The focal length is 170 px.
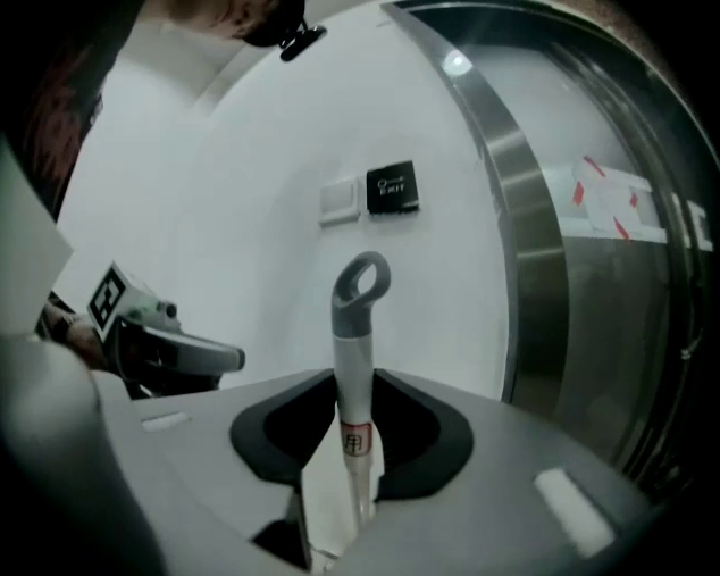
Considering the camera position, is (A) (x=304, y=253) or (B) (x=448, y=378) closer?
(B) (x=448, y=378)

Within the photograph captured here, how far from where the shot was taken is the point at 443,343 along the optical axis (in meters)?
0.229

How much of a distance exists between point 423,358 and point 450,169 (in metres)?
0.304

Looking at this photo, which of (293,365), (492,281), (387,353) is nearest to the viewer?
(492,281)

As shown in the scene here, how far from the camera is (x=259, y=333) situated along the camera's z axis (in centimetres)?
36.6

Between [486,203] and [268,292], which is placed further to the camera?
[268,292]

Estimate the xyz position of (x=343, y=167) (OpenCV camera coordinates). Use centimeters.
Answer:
(-3.4, -25.1, 31.3)

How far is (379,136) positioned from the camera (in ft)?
0.929

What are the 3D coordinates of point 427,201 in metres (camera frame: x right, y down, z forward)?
(0.107, -0.137, 0.245)

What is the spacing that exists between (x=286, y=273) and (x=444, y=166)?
363 mm

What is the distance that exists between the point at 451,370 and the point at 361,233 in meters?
0.262

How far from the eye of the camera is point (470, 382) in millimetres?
207

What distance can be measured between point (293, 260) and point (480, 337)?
36.2cm

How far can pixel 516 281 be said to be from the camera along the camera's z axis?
17.8 cm

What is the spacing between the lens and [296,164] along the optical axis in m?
0.364

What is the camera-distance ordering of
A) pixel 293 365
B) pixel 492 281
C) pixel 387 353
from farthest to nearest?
1. pixel 293 365
2. pixel 387 353
3. pixel 492 281

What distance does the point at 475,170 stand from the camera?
8.26 inches

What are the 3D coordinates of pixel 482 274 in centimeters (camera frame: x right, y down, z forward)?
(17.0, -1.9, 20.9)

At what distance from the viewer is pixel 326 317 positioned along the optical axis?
0.309 m

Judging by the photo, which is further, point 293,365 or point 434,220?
point 293,365

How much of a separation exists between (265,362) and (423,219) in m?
0.442

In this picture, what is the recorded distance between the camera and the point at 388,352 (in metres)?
0.261

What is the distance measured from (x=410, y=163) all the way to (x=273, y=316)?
407 millimetres
